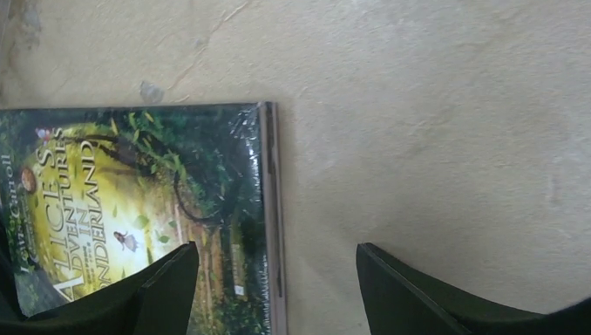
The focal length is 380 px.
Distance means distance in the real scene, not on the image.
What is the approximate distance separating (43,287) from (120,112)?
0.15m

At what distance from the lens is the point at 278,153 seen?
16.6 cm

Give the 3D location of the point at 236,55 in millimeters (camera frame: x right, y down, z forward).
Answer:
(-26, -50, 166)

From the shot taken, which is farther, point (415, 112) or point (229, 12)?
point (229, 12)

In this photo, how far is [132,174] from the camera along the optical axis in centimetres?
18.9

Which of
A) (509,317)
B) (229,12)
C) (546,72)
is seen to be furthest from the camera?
(229,12)

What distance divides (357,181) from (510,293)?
6.6cm

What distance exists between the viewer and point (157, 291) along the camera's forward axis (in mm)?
96

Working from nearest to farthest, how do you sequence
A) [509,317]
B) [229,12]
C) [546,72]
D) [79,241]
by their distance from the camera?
[509,317] → [546,72] → [229,12] → [79,241]

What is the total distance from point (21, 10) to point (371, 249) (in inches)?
10.02

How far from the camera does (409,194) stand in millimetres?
145

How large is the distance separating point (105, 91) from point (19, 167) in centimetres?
8.8

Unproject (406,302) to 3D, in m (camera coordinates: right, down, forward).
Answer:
(0.026, 0.032, 0.092)

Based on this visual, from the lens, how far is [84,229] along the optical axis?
0.22 metres

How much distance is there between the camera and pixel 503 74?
123 millimetres

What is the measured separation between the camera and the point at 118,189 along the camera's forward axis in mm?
196

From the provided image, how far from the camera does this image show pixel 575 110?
0.12 meters

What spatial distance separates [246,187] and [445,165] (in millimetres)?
78

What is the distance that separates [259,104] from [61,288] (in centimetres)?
19.5

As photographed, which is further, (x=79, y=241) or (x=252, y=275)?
(x=79, y=241)

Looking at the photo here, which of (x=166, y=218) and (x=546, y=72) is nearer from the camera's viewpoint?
(x=546, y=72)

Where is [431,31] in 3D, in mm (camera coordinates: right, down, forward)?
(47, -47, 130)

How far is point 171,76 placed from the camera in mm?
184
